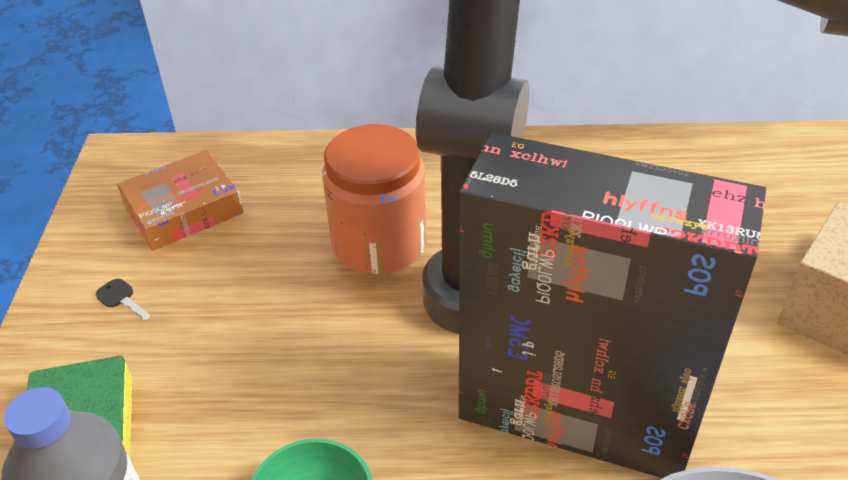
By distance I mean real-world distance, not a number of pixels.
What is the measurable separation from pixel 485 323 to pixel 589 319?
6.9 centimetres

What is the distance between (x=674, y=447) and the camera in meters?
0.570

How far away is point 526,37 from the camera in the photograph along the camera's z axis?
44.57 inches

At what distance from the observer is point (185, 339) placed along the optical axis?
2.286 feet

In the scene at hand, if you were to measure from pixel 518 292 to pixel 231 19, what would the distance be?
0.733 m

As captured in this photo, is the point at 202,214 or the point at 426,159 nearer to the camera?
the point at 202,214

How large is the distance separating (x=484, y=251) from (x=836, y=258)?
302mm

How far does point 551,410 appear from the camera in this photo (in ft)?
1.935

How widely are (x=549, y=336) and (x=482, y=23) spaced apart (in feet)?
0.646

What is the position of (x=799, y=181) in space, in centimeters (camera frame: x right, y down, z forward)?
(35.1, -5.5, 81.8)

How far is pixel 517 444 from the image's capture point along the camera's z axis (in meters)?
0.620

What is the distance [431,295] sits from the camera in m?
0.682

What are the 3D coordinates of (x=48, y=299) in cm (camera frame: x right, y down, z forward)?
(-31.4, 5.0, 73.2)

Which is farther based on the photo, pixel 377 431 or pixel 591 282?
pixel 377 431

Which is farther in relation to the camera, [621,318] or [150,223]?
[150,223]

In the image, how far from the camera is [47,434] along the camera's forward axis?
45.6 centimetres

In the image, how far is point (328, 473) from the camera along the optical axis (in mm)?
594
